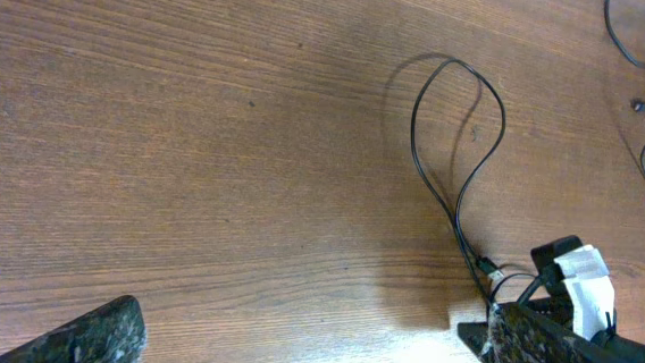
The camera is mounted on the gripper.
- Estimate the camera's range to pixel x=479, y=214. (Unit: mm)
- It's about 384 millimeters away.
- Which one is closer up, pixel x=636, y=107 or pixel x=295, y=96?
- Pixel x=295, y=96, by the look of it.
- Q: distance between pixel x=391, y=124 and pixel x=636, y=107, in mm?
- Estimated: 414 millimeters.
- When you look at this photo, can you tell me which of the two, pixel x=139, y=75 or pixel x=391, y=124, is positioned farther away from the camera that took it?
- That's pixel x=391, y=124.
